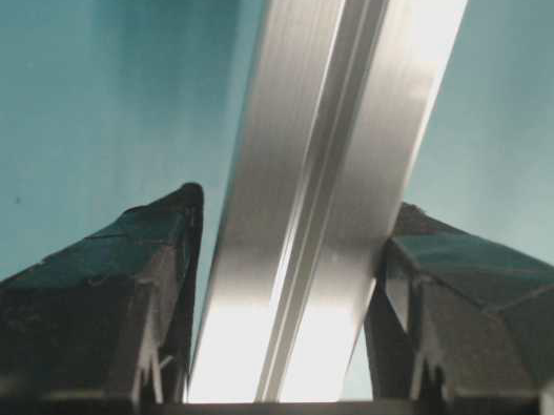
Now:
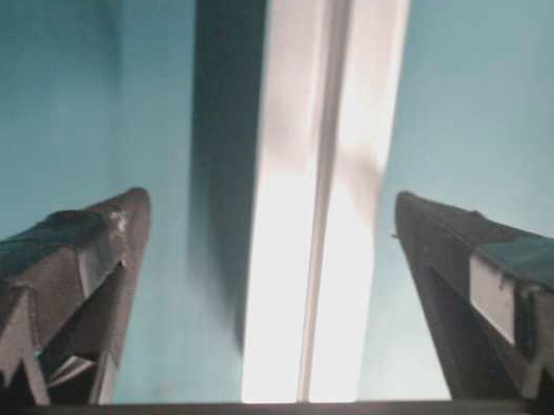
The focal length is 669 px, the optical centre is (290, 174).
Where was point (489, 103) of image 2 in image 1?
[494, 32]
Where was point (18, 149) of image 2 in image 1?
[72, 14]
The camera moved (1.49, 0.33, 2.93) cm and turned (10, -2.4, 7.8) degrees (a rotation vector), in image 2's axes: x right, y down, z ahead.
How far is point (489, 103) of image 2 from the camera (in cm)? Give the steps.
Same point in image 1: (494, 32)
Lens distortion: small
Corrected for the turn = (494, 32) rotated by (-10, 2.4, -7.8) degrees = (506, 122)
Parallax in y = 122 - 103 = 19 px
Pixels from centre = 122 - 174 = -52 px
Depth = (focal length × move down - pixels from centre × move ahead) / parallax = (669 × 0.33 - (-52) × 2.93) / 19 = (220.77 - (-152.36)) / 19 = 373.13 / 19 = 19.6 cm
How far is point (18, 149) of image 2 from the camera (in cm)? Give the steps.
Same point in image 1: (72, 14)
Lens distortion: small
Corrected for the turn = (72, 14) rotated by (-10, 2.4, -7.8) degrees = (96, 162)
Parallax in x = 96 - 18 = 78 px
Pixels from centre = 96 - 290 = -194 px
Depth = (focal length × move right - pixels from centre × move ahead) / parallax = (669 × 1.49 - (-194) × 2.93) / 78 = (996.81 - (-568.42)) / 78 = 1565.23 / 78 = 20.1 cm
